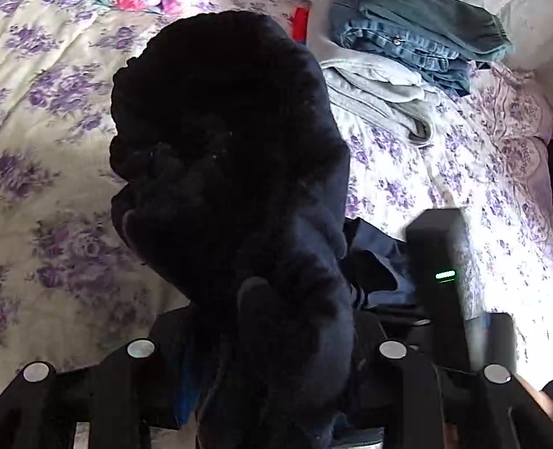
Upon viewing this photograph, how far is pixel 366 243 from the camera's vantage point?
0.172m

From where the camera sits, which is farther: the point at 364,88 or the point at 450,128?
the point at 450,128

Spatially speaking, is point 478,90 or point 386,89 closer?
point 386,89

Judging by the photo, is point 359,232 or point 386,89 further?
point 386,89

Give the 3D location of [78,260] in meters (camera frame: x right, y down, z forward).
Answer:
(-0.145, 0.029, 0.230)

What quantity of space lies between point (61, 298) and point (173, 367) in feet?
0.619

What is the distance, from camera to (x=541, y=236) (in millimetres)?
681

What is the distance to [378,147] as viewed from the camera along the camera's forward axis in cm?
46.5

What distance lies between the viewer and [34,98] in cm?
25.3

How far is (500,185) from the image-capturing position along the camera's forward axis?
65.1cm

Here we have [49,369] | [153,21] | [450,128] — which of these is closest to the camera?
[49,369]

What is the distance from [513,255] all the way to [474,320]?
1.682 ft

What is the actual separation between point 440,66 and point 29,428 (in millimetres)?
545

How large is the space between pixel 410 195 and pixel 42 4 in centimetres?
53.7

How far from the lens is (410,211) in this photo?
44.6 centimetres

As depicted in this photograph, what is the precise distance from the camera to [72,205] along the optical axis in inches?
9.55

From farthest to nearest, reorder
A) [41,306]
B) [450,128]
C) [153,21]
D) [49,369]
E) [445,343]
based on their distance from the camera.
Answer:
[450,128] → [153,21] → [41,306] → [445,343] → [49,369]

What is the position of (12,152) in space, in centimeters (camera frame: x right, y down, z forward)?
(-22.0, -5.6, 22.9)

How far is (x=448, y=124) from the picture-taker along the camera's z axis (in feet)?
2.032

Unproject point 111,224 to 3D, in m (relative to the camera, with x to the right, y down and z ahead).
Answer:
(-0.128, 0.001, 0.253)

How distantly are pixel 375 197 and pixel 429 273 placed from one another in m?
0.248

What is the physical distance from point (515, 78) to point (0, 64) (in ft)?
3.381

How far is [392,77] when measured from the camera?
429 mm
